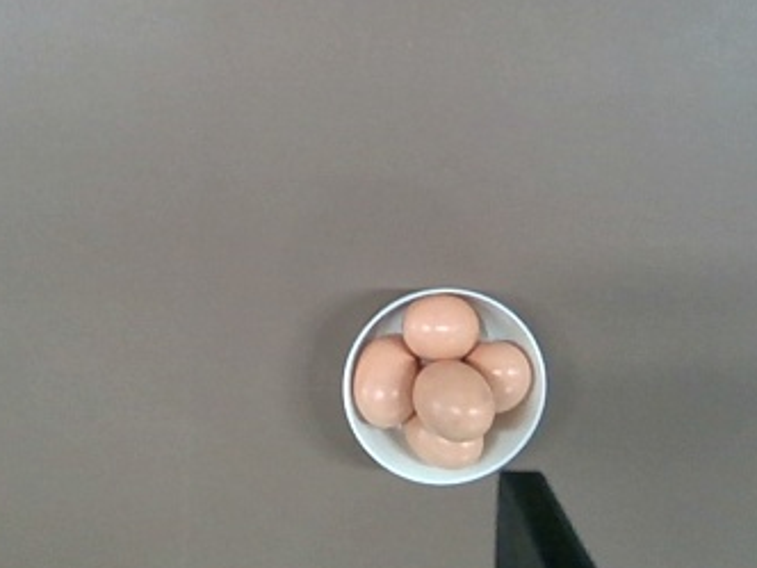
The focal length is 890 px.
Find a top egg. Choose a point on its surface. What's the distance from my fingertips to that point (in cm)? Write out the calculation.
Where the fingertips would meet: at (246, 489), depth ≈ 16.4 cm
Top egg: at (443, 325), depth ≈ 51.3 cm
Forward = object depth − fingertip depth = 51.3 − 16.4 = 34.9 cm
Right of the fingertips ≈ 9.2 cm
Down from the fingertips ≈ 3.2 cm
Distance = √(forward² + right² + down²) = √(34.9² + 9.2² + 3.2²) = 36.2 cm
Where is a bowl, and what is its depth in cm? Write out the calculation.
Position in the image: (514, 427)
Opposite edges: (343, 386), (546, 386)
Size in the image = 546 − 343 = 203 px
Physical size ≈ 12.1 cm
Depth = focal length × physical size / size in the image = 890 × 12.1 / 203 = 53.0 cm
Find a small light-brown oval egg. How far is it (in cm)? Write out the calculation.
Position in the image: (386, 368)
Opposite edges: (377, 424), (391, 336)
Size in the image = √((391 − 377)² + (424 − 336)²) = 89 px
Physical size ≈ 5.2 cm
Depth = focal length × physical size / size in the image = 890 × 5.2 / 89 = 52.0 cm
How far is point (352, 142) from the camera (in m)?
0.545
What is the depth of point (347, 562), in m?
0.574
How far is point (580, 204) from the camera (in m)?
0.549
